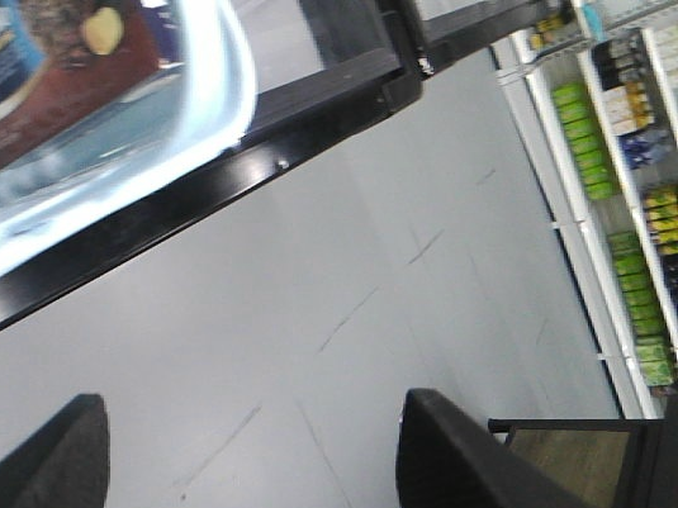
> Side offset from my fingertips to the chest freezer at 246,171?
left by 2 millimeters
> Lining up with the light blue basket at 228,90 — what's the left/right and up/down move for the gripper?
left by 10 millimeters, up by 45 millimeters
> Would the hand remain short of the chest freezer at 246,171 following a 690 millimeters forward move along its axis? Return a boolean.
false
